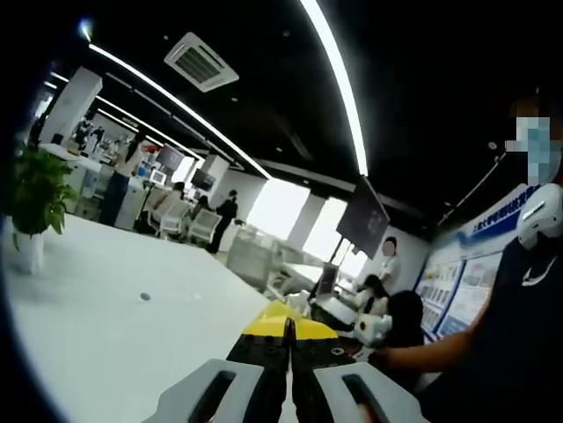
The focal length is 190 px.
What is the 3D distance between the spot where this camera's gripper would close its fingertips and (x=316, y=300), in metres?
0.987

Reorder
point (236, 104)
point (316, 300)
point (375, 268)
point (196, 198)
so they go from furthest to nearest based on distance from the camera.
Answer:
point (375, 268)
point (196, 198)
point (236, 104)
point (316, 300)

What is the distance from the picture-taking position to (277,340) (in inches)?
3.07

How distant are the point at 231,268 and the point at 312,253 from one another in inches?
139.68

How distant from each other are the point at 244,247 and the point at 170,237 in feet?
6.081

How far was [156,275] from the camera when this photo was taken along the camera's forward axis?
59.8 centimetres

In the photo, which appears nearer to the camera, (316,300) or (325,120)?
(316,300)

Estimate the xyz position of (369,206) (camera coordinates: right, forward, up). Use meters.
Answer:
(0.470, 1.053, 0.140)

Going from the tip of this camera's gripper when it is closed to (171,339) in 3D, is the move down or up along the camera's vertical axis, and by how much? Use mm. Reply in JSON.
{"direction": "down", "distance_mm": 242}

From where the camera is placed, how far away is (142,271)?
553 mm

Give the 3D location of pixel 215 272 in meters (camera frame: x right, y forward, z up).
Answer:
(-0.436, 1.001, -0.247)

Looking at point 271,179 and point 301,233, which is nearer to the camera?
point 301,233

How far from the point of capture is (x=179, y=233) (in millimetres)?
2661

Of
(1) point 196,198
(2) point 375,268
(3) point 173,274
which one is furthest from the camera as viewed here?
(2) point 375,268

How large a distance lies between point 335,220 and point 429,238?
2633mm

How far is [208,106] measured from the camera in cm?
291.9

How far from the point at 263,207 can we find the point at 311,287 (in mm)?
3966

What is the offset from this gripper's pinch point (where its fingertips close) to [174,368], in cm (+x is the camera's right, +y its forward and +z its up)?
(-26.4, 14.9, -26.7)

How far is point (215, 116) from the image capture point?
335.1 cm

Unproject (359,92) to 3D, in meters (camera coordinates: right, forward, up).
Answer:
(0.754, 1.543, 1.523)

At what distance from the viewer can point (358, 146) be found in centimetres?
205.5

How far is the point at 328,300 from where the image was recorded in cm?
113.9

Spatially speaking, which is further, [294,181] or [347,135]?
[294,181]

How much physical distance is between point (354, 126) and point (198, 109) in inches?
136.06

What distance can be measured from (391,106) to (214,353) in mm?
2425

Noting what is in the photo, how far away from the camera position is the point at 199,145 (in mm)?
5595

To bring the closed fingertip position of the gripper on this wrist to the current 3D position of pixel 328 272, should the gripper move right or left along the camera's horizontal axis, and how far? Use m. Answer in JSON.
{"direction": "right", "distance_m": 0.238}
